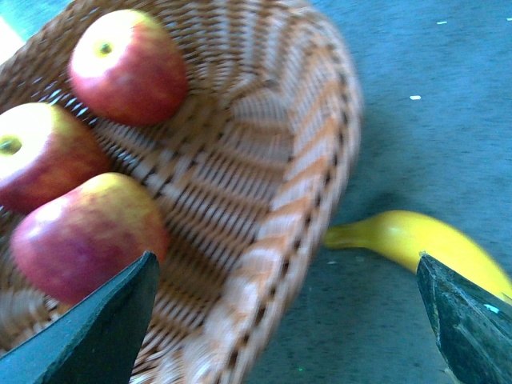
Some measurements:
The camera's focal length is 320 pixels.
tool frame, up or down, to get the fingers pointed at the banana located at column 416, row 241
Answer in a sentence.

For pointing at the banana located at column 416, row 241, the required vertical shift in gripper coordinates is down.

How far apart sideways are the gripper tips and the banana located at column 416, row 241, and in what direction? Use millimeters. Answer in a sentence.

The horizontal offset in the image from the tool tip to the banana located at column 416, row 241 is 92 mm to the right.

